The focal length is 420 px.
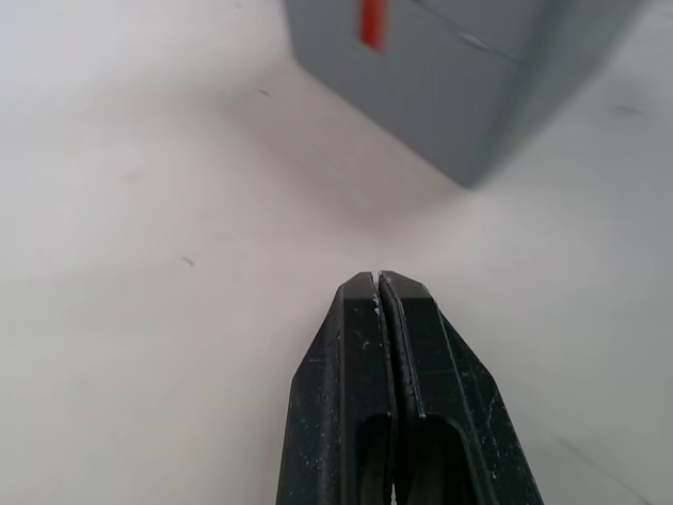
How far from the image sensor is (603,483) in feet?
0.266

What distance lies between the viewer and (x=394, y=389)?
6.2 centimetres

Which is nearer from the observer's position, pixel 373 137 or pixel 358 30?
pixel 358 30

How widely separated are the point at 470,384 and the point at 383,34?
0.078 meters

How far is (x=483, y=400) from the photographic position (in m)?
0.061

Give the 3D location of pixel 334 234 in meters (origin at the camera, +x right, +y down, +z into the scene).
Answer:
(-0.001, -0.005, 0.108)

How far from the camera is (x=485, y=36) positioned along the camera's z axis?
0.076 metres

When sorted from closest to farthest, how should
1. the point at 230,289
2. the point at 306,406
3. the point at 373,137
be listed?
the point at 306,406 → the point at 230,289 → the point at 373,137

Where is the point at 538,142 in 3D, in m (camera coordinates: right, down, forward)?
(0.056, -0.031, 0.117)

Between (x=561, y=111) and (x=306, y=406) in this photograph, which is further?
(x=561, y=111)

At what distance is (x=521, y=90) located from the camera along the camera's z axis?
0.079 m

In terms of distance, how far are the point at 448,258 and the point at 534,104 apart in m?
0.040

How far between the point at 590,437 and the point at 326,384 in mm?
60

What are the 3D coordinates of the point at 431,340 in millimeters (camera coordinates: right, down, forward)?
(15, 14, 68)

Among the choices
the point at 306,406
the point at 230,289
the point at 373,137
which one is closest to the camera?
the point at 306,406

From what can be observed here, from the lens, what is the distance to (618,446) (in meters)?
0.084

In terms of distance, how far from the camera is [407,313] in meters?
0.072

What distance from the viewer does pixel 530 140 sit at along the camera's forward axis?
4.60 inches

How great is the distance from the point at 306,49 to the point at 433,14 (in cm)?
5.1

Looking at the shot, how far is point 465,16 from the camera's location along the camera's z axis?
78mm

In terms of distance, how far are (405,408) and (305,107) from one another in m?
0.096

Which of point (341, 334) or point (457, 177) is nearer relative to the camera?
point (341, 334)

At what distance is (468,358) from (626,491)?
48 mm
